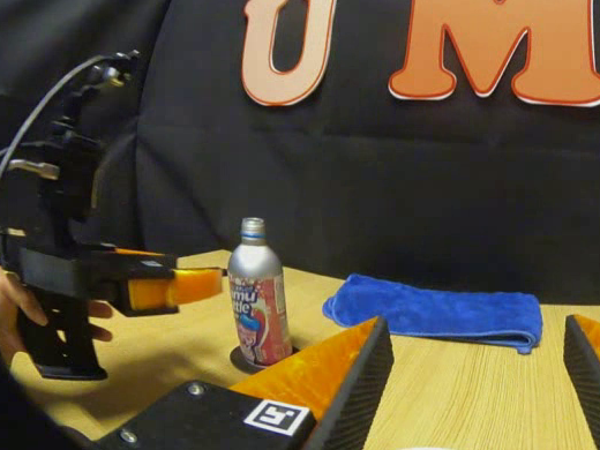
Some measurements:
### Of the point at [195, 15] and the point at [412, 284], which lies nearer to the camera?
Looks like the point at [412, 284].

### Length of the straight line joining the point at [467, 23] and the point at [421, 427]? Answer in inches.
The distance is about 25.4 inches.

### What's the range from the camera to the point at [421, 427]? Answer in inches.
Looks like 12.2 inches.

